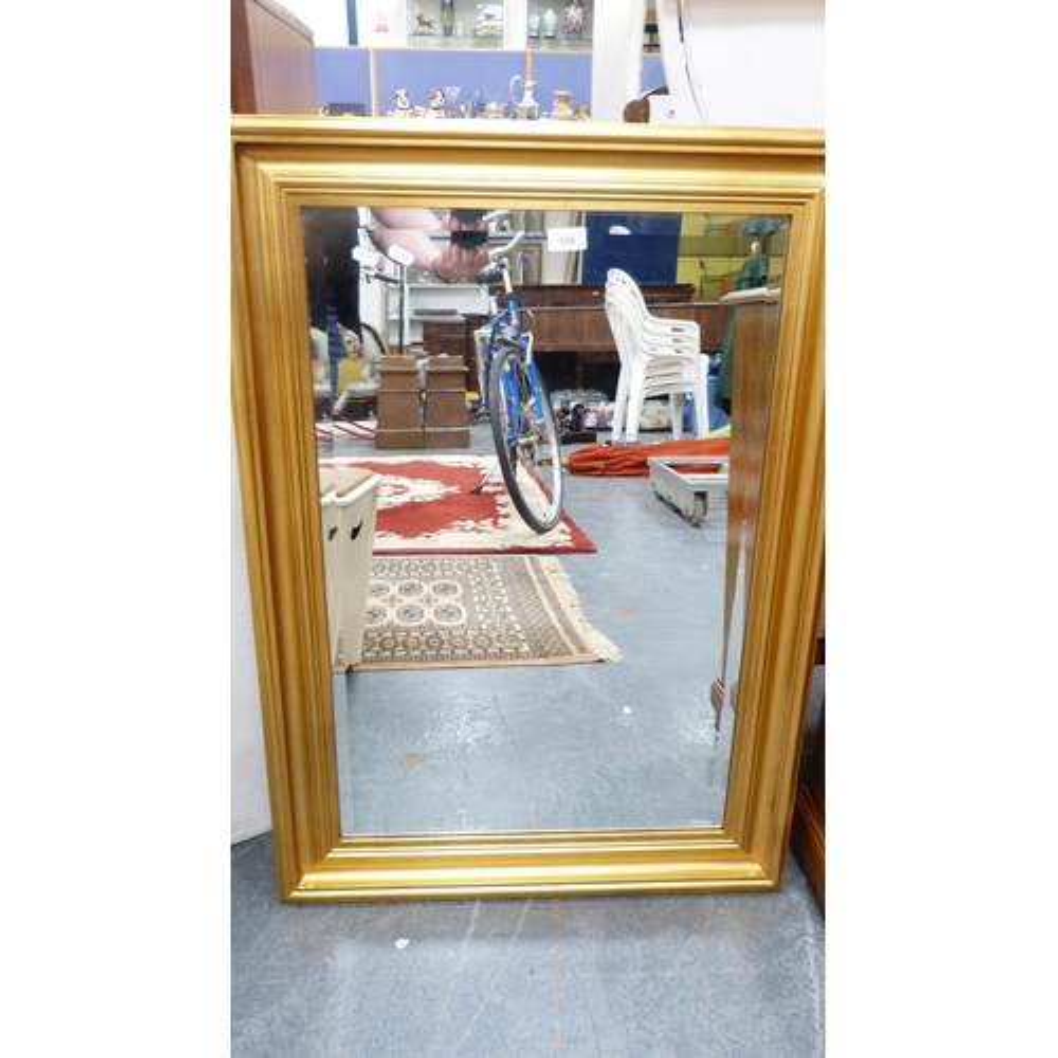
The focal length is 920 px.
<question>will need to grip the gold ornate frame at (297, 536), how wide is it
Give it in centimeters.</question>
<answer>About 68.2 cm.</answer>
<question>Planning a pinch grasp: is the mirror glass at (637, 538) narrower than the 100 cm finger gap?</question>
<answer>Yes.</answer>
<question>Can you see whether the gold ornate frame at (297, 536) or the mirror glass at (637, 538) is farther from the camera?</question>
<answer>The mirror glass.</answer>
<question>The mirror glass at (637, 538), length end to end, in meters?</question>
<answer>About 0.874 m.</answer>
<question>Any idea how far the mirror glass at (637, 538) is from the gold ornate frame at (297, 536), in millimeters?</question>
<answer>About 486 mm.</answer>
